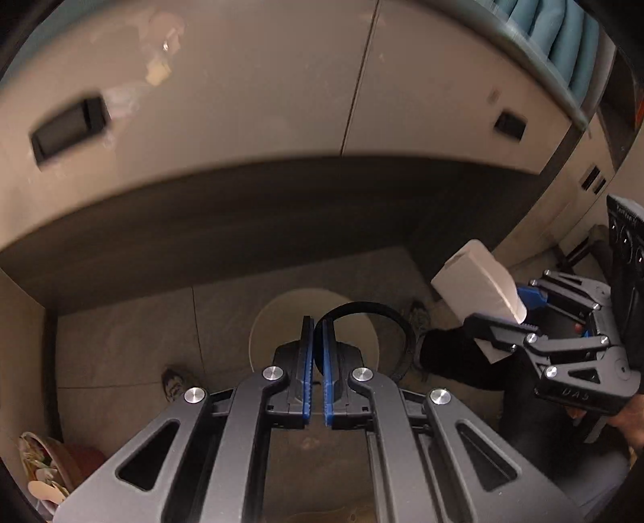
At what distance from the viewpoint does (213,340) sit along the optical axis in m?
0.66

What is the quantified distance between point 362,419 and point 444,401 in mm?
27

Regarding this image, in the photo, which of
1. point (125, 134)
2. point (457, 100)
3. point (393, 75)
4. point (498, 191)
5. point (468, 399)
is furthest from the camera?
point (468, 399)

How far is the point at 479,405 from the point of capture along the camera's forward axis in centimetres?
63.2

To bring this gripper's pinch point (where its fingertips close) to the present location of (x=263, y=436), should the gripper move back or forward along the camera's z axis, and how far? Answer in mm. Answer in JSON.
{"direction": "back", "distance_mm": 72}

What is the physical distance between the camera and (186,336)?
64.5cm

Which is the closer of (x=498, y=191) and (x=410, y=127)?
(x=410, y=127)

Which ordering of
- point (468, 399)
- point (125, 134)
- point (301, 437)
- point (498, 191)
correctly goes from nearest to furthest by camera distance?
point (125, 134)
point (498, 191)
point (301, 437)
point (468, 399)

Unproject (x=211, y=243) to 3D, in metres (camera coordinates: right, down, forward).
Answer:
(-0.275, -0.064, 0.593)

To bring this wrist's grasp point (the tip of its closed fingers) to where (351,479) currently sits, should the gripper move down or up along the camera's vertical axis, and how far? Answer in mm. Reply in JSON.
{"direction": "down", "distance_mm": 537}

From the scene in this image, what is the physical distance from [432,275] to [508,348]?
0.77m

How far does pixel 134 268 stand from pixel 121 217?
20.3 centimetres

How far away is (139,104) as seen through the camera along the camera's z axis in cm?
10.1

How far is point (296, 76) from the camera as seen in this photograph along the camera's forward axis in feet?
0.42

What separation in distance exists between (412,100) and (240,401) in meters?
0.24

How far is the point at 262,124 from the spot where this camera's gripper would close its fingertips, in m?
0.15

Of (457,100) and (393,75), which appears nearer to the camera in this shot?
(393,75)

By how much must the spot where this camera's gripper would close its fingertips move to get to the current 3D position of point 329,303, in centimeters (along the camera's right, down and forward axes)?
(2.2, 3.9, 37.7)

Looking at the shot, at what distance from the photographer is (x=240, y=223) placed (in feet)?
1.87

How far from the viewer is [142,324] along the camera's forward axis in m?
0.63

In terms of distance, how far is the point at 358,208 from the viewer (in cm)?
66.5

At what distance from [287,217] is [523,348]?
22.43 inches

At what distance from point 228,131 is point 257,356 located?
1.193ft

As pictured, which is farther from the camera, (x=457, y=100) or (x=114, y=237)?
(x=114, y=237)

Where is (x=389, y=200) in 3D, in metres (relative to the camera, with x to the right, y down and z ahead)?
(0.202, -0.195, 0.672)

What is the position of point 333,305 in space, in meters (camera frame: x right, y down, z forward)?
(0.030, 0.076, 0.510)

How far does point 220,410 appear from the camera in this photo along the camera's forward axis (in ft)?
0.21
